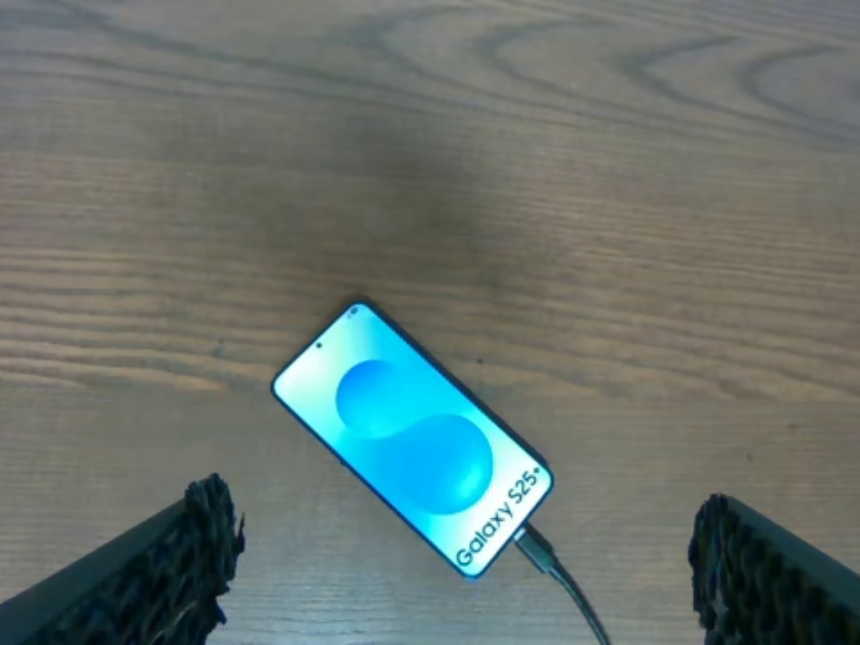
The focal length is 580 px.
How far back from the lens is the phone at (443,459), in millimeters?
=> Roughly 324 millimeters.
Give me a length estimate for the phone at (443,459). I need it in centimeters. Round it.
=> 16 centimeters or so.
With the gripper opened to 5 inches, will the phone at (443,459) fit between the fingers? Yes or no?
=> Yes.
